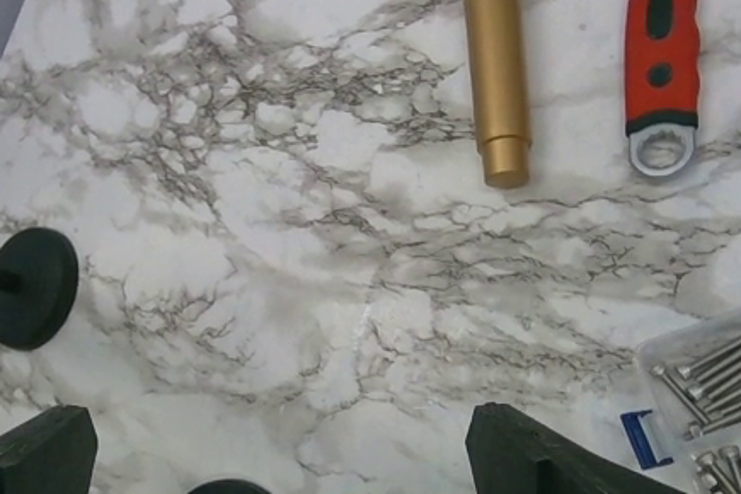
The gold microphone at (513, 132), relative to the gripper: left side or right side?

Right, as far as I can tell.

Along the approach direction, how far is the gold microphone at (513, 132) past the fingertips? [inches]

It's 9.5 inches.

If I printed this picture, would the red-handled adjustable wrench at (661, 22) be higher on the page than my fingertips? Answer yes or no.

Yes.

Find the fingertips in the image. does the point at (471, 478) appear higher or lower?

In the image, the point at (471, 478) appears lower than the fingertips.

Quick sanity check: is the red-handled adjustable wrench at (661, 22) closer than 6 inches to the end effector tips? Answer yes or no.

No.

